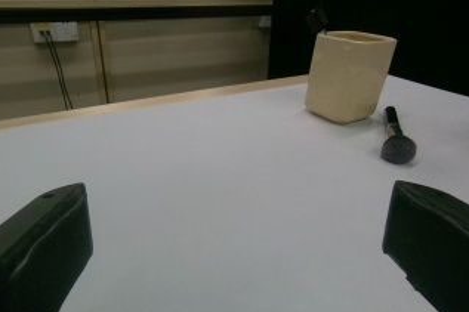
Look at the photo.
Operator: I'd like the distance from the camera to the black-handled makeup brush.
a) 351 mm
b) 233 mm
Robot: a)
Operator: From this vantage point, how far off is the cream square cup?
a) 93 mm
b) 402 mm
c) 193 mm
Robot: b)
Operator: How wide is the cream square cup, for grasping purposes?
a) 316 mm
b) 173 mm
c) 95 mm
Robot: c)
